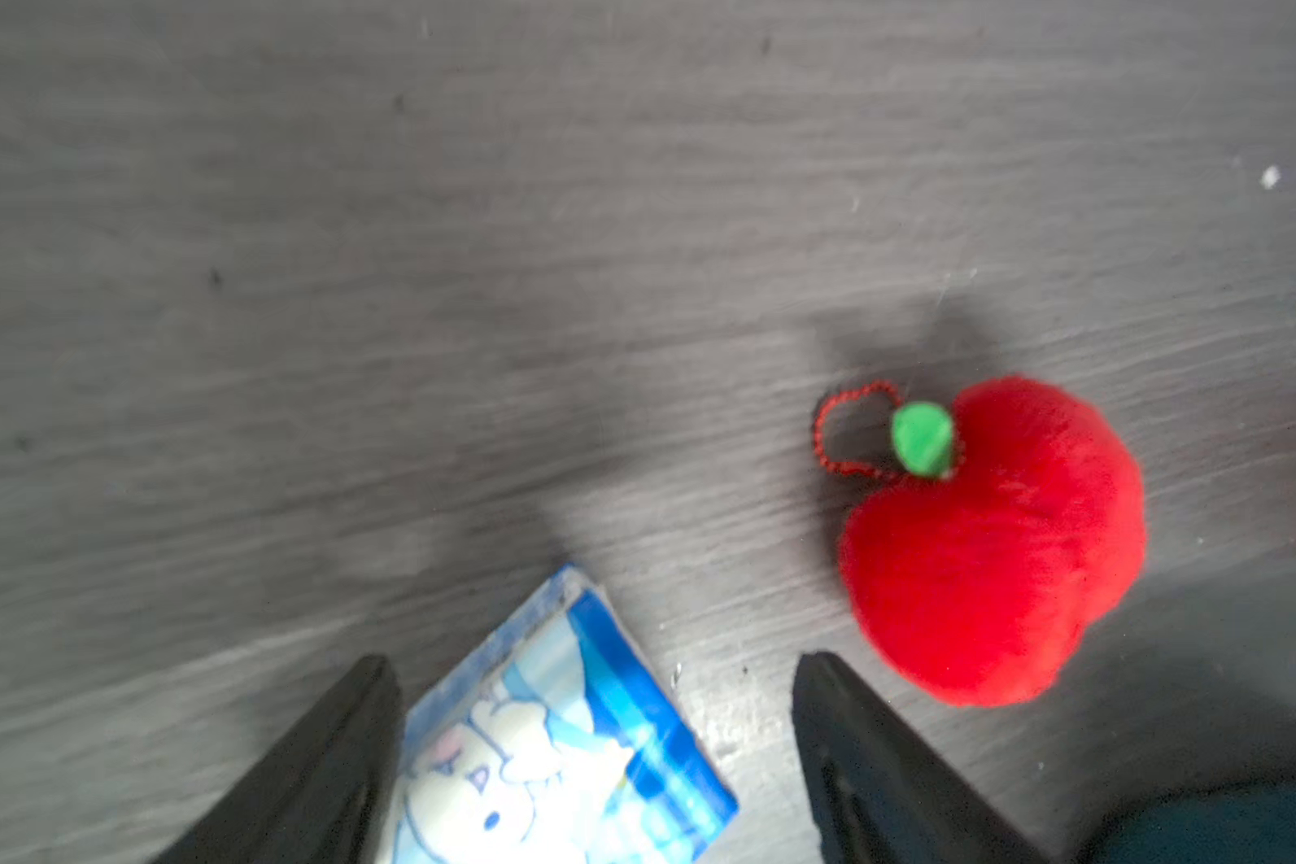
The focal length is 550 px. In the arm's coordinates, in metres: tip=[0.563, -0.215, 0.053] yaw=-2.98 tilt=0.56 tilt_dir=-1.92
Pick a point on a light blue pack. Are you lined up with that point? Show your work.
Light blue pack: pixel (552, 754)
Where the gripper would land: (583, 686)
Gap right in the picture ≈ -0.006 m
Gap up in the picture ≈ -0.009 m
Picture right, in the arm's axes = (cos(yaw), sin(yaw)) = (cos(-2.98), sin(-2.98)) = (-0.987, -0.161)
Picture up, in the arm's axes = (-sin(yaw), cos(yaw)) = (0.161, -0.987)
Move = gap right · picture right + gap up · picture up = -0.006 · (-0.987, -0.161) + (-0.009) · (0.161, -0.987) = (0.004, 0.010) m
Goal = tip + move = (0.563, -0.215) + (0.004, 0.010) = (0.567, -0.205) m
Length of the move = √(0.004² + 0.010²) = 0.011 m
Lined up (within 0.02 m)? 0.011 < 0.02, so yes
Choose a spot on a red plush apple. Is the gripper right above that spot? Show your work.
Red plush apple: pixel (992, 542)
Where the gripper would land: (583, 686)
Gap right in the picture ≈ 0.088 m
Gap up in the picture ≈ 0.019 m
Picture right, in the arm's axes = (cos(yaw), sin(yaw)) = (cos(-2.98), sin(-2.98)) = (-0.987, -0.161)
Picture up, in the arm's axes = (-sin(yaw), cos(yaw)) = (0.161, -0.987)
Move = gap right · picture right + gap up · picture up = 0.088 · (-0.987, -0.161) + 0.019 · (0.161, -0.987) = (-0.084, -0.033) m
Goal = tip + move = (0.563, -0.215) + (-0.084, -0.033) = (0.479, -0.248) m
Length of the move = √((-0.084)² + (-0.033)²) = 0.090 m
Lined up (within 0.02 m)? 0.090 ≥ 0.02, so no
